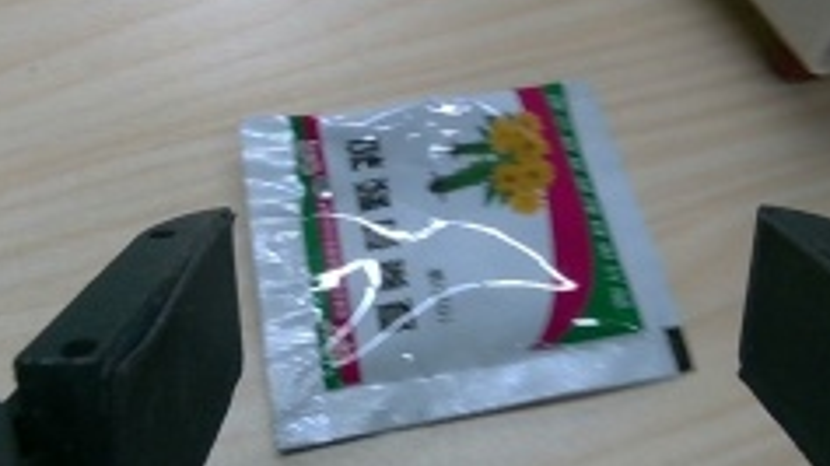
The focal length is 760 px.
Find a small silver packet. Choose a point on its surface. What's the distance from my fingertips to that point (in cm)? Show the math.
Where the fingertips would meet: at (499, 250), depth ≈ 11.4 cm
Small silver packet: at (453, 257), depth ≈ 15.5 cm
Forward = object depth - fingertip depth = 15.5 - 11.4 = 4.1 cm
Right of the fingertips ≈ -0.6 cm
Down from the fingertips ≈ 0.4 cm
Total distance = √(forward² + right² + down²) = √(4.1² + (-0.6)² + 0.4²) = 4.2 cm
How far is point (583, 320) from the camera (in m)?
0.15
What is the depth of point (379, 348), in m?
0.15
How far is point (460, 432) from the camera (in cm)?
14.3
